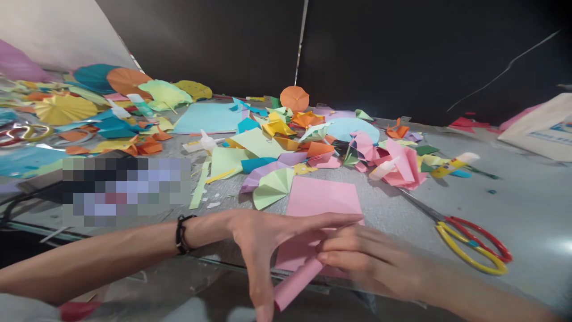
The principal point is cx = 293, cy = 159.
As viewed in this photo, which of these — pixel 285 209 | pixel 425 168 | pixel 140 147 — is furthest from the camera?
pixel 425 168

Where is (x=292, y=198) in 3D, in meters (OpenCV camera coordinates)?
(-0.002, 0.107, 0.296)

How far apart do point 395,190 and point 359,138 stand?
0.198 m

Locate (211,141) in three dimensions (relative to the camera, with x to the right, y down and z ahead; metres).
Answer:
(-0.190, -0.053, 0.336)

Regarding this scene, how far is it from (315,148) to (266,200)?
21.0 centimetres

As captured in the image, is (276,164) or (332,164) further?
(332,164)

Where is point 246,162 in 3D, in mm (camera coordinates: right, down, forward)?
(-109, 10, 338)

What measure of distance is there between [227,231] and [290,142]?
0.302 metres

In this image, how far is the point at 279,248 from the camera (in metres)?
0.221

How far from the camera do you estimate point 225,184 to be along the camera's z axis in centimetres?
31.1

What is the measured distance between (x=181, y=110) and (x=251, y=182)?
571 millimetres

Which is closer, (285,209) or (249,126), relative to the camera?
(285,209)

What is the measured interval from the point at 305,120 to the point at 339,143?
0.502 feet

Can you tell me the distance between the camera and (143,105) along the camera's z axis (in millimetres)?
455

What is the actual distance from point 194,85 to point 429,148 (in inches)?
41.74

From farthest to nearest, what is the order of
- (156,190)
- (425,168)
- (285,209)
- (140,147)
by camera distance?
(425,168) > (140,147) > (156,190) > (285,209)

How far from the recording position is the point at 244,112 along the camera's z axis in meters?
0.617

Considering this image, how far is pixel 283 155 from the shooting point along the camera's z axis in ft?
1.134

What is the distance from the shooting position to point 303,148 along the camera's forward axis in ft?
1.452

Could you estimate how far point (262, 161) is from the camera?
13.80 inches

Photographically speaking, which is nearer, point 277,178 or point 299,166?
point 277,178

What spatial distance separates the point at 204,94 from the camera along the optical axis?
0.738 m

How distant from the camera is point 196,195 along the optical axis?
283mm
